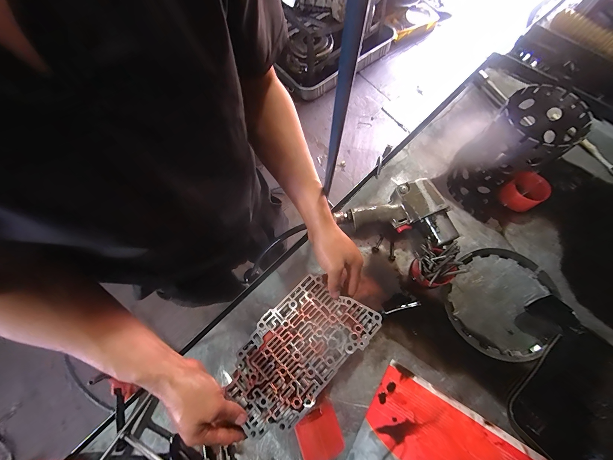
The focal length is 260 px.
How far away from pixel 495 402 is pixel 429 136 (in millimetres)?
534

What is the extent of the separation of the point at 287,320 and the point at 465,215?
417mm

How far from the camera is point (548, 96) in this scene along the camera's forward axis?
0.533 metres

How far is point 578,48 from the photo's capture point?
24.38 inches

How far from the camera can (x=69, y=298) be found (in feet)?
1.060

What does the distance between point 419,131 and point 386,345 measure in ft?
1.575

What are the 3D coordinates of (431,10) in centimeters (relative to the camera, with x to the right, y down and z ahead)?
(101.3, -178.2, 215.1)

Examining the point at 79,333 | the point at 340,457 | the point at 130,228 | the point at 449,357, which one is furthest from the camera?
the point at 449,357

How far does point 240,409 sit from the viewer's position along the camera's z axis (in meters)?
0.363

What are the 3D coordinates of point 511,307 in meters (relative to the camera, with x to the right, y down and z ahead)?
(0.375, 0.141, 0.484)

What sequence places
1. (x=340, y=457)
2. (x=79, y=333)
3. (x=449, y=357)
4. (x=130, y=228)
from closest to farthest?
(x=130, y=228)
(x=79, y=333)
(x=340, y=457)
(x=449, y=357)

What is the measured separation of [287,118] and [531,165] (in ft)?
1.540

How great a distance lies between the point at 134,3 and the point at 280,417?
467 mm

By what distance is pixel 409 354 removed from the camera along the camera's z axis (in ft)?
1.535

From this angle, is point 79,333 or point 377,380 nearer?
point 79,333

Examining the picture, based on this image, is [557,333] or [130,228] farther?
[557,333]

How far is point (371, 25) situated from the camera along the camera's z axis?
59.04 inches

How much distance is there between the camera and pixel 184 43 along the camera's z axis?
0.204m

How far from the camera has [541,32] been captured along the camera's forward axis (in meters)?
0.659

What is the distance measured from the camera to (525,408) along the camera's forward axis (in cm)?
42.2

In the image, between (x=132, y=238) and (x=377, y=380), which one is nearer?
(x=132, y=238)

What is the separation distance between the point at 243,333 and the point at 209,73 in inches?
15.95

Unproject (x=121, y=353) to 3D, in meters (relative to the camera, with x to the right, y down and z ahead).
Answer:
(-0.223, 0.148, 0.318)
